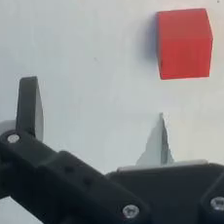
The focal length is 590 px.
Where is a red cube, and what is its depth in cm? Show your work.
Position in the image: (183, 44)
Endpoints: (183, 10), (186, 77)
Apparent size = sqrt((186 - 183)^2 + (77 - 10)^2) = 67 px
Actual size ≈ 6.7 cm
Distance = focal length * actual size / apparent size = 590 * 6.7 / 67 = 59.0 cm
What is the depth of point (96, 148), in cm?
73.3
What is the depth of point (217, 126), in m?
0.702
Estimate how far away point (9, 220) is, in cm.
83.9
